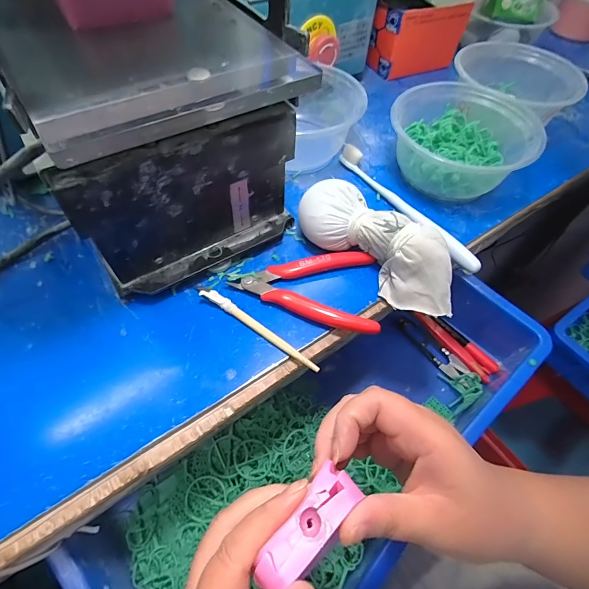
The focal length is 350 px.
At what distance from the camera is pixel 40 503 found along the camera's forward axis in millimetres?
200

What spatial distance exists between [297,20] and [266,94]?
265 mm

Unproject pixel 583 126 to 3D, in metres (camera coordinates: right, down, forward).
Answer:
(0.365, -0.212, 0.440)

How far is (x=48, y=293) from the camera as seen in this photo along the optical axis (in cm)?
27.5

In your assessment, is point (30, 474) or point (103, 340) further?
point (103, 340)

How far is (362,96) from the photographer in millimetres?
344

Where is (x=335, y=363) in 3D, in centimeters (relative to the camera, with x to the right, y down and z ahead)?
(4.7, 7.9, 40.2)

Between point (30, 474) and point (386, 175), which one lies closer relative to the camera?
point (30, 474)

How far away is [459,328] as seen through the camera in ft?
1.393

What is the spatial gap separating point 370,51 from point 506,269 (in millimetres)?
684

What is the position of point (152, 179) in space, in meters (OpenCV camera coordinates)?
(-0.086, -0.069, 0.211)

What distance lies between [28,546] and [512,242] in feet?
3.275

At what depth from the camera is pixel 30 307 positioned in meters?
0.269

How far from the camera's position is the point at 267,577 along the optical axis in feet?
0.476

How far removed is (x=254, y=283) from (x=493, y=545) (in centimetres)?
21.7

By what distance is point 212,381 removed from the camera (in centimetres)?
24.4

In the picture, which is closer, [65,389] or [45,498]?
[45,498]

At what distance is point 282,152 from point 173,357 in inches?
6.66

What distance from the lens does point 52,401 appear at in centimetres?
23.3

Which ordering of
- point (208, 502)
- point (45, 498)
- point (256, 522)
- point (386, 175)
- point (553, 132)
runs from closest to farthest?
point (256, 522), point (45, 498), point (208, 502), point (386, 175), point (553, 132)

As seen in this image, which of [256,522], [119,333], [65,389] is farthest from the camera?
[119,333]

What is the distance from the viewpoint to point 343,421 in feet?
0.602

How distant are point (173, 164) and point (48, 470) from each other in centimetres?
19.9
